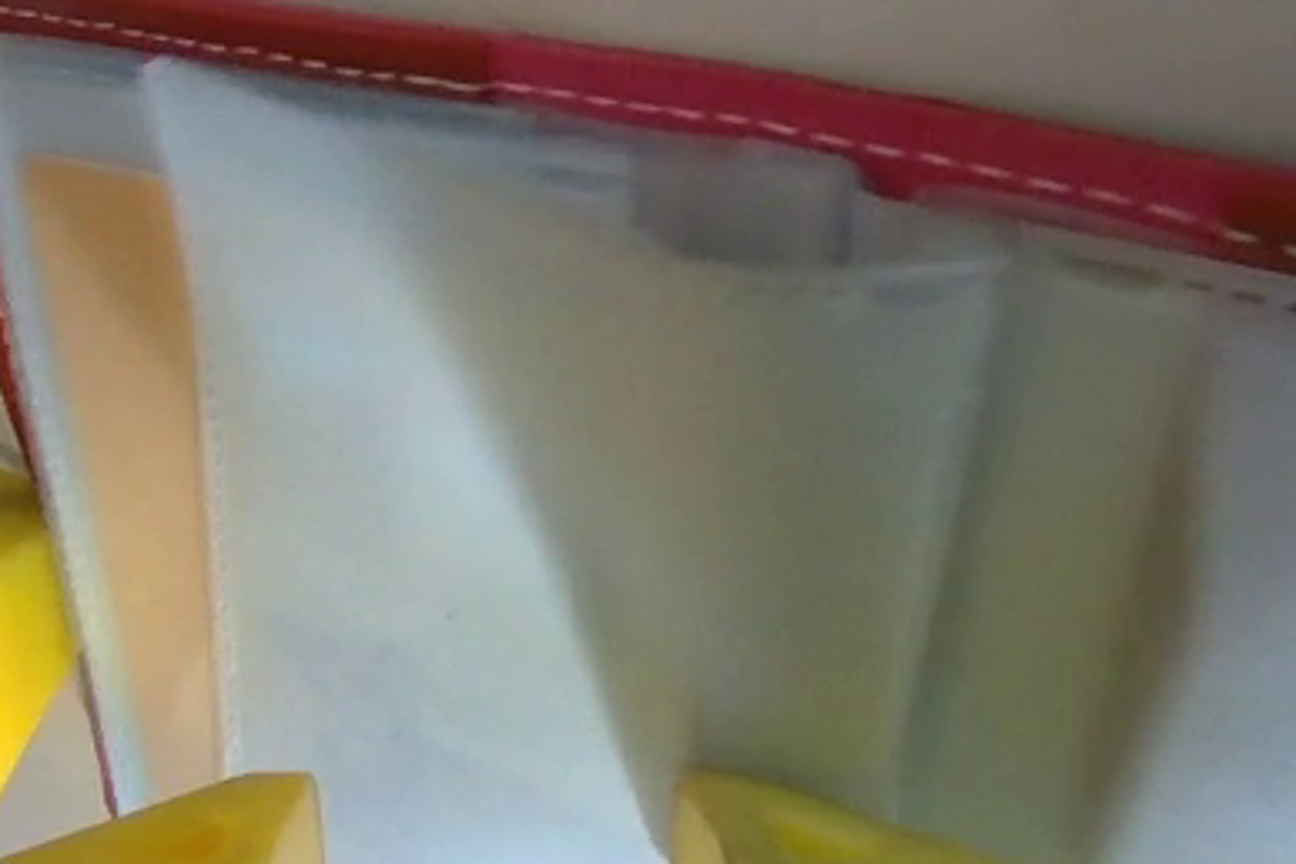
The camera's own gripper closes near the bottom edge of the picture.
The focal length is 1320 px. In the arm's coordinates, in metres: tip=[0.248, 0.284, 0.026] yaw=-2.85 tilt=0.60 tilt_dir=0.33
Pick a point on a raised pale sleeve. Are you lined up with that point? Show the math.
Raised pale sleeve: at (493, 570)
Going straight down, the gripper lands at: (569, 766)
Error right in the image ~ -0.007 m
Error up in the image ~ 0.016 m
Image right, in the arm's axes = (cos(yaw), sin(yaw)) = (cos(-2.85), sin(-2.85)) = (-0.958, -0.287)
Image up, in the arm's axes = (-sin(yaw), cos(yaw)) = (0.287, -0.958)
Move = error right * image right + error up * image up = -0.007 * (-0.958, -0.287) + 0.016 * (0.287, -0.958) = (0.011, -0.013) m
Goal = tip + move = (0.248, 0.284) + (0.011, -0.013) = (0.259, 0.271) m
Distance to move = sqrt(0.011**2 + (-0.013)**2) = 0.017 m
Lined up (within 0.02 m)? 0.017 < 0.02, so yes
